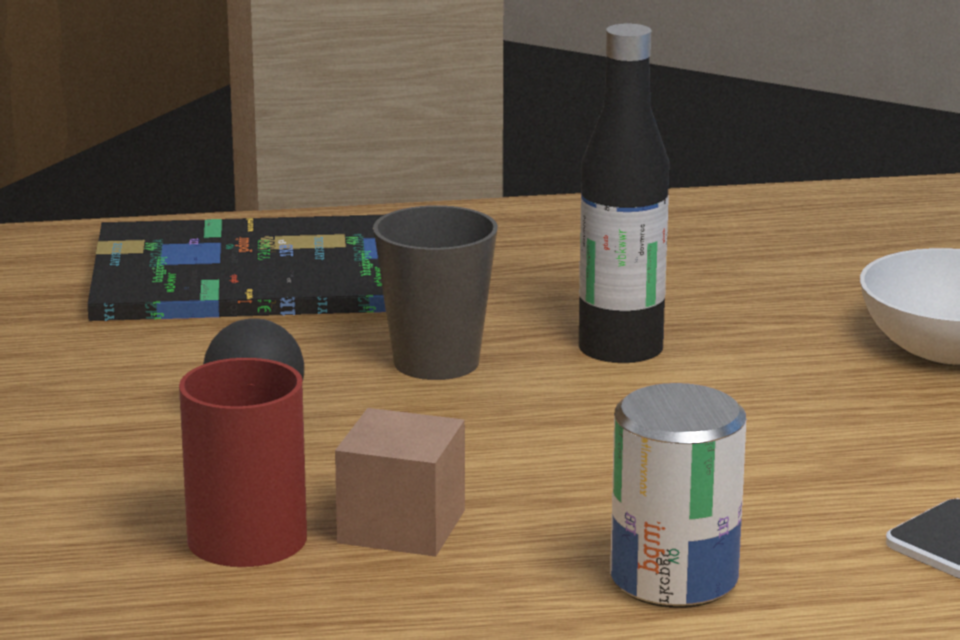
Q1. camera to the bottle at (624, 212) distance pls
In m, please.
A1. 1.65 m.

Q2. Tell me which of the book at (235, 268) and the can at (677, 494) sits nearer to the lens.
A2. The can.

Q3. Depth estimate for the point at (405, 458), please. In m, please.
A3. 1.42 m.

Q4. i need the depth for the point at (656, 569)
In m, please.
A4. 1.37 m.

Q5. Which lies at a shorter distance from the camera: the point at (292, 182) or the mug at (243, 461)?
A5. The mug at (243, 461).

